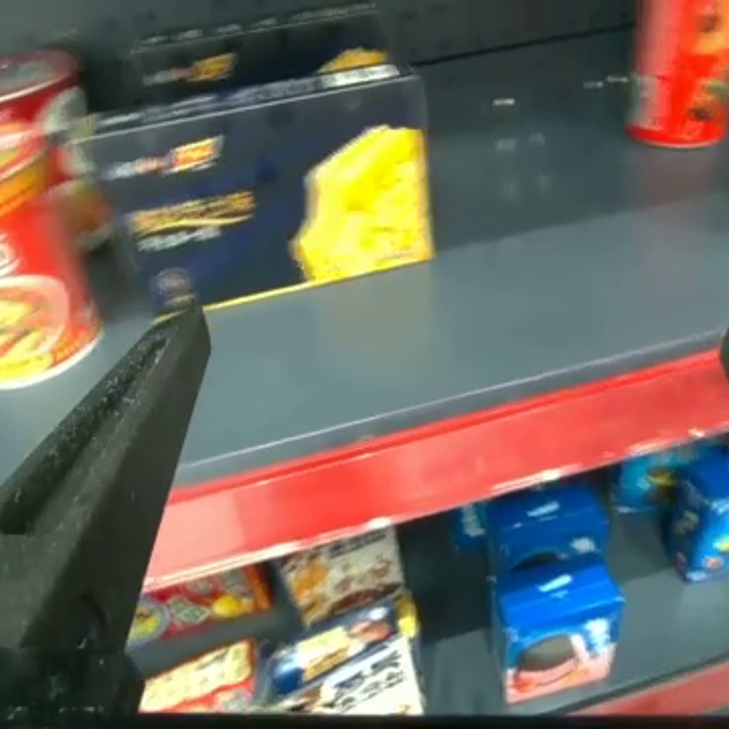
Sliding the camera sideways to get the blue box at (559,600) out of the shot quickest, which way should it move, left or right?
left
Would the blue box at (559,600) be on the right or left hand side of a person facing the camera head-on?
left
